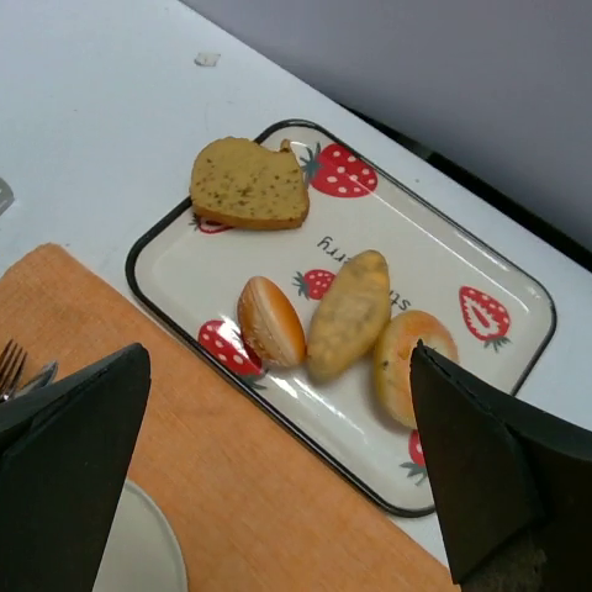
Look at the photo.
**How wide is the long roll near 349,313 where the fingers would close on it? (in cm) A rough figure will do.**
Close to 6 centimetres.

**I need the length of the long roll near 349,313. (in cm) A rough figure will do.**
It measures roughly 13 centimetres.

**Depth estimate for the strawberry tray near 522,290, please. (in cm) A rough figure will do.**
It's 47 centimetres away.

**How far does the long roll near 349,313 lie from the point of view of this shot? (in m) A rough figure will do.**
The long roll near 349,313 sits about 0.41 metres away.

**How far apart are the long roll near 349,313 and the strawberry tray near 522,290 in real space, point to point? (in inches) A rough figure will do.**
7 inches

